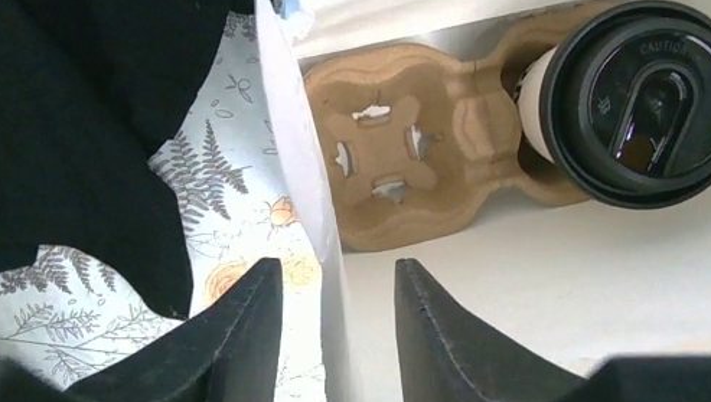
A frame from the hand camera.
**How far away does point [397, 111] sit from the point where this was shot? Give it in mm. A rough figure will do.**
374

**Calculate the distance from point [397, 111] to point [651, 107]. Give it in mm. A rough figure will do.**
154

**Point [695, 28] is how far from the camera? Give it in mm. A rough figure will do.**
251

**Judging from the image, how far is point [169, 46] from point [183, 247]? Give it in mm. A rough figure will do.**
113

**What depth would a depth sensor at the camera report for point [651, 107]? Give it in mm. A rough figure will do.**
256

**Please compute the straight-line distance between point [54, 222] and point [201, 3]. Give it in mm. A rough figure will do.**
146

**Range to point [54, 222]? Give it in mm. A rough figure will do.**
341

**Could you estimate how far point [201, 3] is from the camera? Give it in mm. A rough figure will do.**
312

